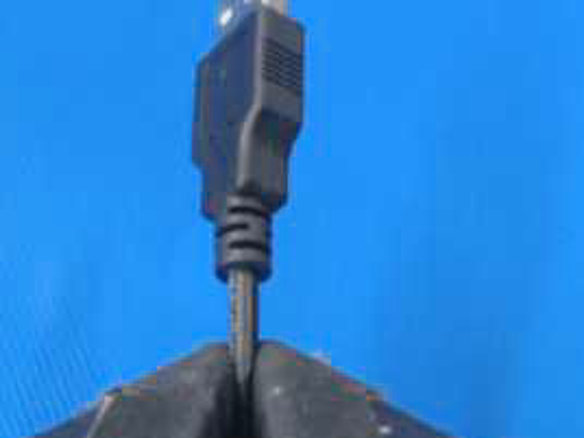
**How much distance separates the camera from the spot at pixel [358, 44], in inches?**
I'd estimate 9.9 in.

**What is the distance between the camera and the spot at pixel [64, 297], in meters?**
Estimated at 0.224 m.

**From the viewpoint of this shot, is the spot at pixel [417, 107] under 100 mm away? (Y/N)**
N

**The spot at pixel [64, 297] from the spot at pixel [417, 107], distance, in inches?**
I'd say 2.7 in.

